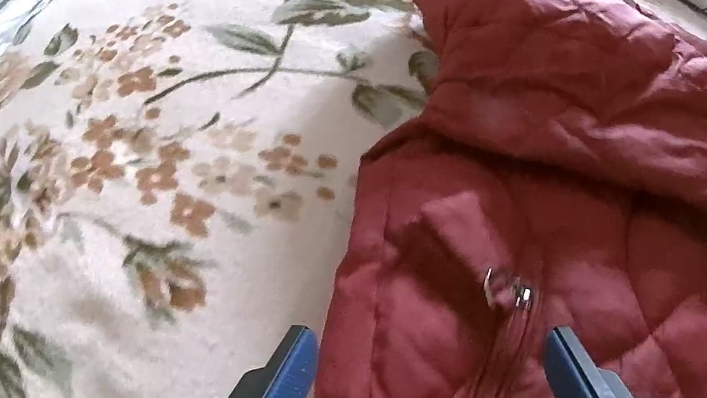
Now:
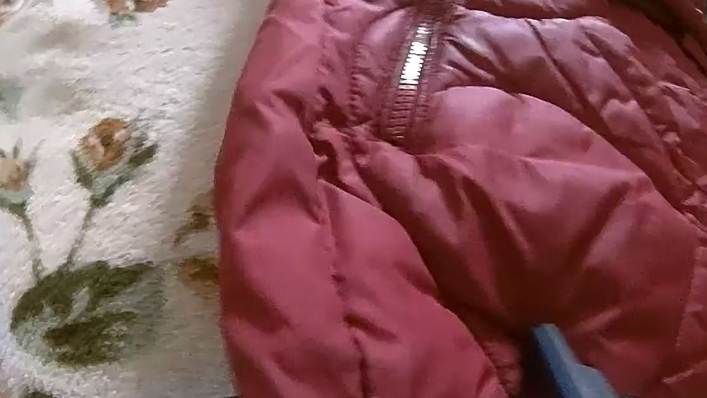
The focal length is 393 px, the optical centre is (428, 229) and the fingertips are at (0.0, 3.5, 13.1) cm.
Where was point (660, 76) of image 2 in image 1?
out of view
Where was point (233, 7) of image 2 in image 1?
[277, 319]
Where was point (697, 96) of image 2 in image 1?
out of view
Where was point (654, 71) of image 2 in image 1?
out of view
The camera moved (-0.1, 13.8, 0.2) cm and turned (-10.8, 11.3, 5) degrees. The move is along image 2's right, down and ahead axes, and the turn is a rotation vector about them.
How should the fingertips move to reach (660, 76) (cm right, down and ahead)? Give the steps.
Match in image 1: out of view, so can't triangulate
Estimated depth: about 22.9 cm
Right of the camera: about 16.6 cm
Down from the camera: about -10.9 cm
From the fingertips = (right, down, depth) - fingertips = (16.6, -10.9, 22.9) - (0.0, 3.5, 13.1) = (16.6, -14.4, 9.8) cm
Would closing now pinch that exact spot? no
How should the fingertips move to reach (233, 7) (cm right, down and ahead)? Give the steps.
Match in image 1: (277, 319)
Lens distortion: too large to triangulate
Estimated depth: about 16.5 cm
Right of the camera: about -10.3 cm
Down from the camera: about -11.8 cm
From the fingertips = (right, down, depth) - fingertips = (-10.3, -11.8, 16.5) - (0.0, 3.5, 13.1) = (-10.3, -15.3, 3.4) cm
Would closing now pinch that exact spot? no
